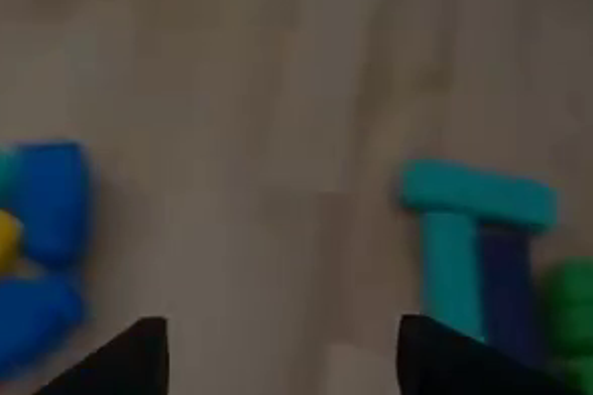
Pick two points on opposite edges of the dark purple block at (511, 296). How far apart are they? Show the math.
Actual span ≈ 2.4 cm
Opposite edges: (483, 301), (533, 294)
Span in the image = sqrt((533 - 483)^2 + (301 - 294)^2) = 50 px
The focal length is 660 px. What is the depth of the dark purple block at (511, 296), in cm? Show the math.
Distance = focal length * actual span / span in the image = 660 * 2.4 / 50 = 31.7 cm
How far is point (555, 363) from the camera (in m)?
0.295
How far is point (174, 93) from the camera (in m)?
0.376
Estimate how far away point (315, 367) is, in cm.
31.3
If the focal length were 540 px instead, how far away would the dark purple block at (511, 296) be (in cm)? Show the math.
Distance = focal length * actual span / span in the image = 540 * 2.4 / 50 = 25.9 cm
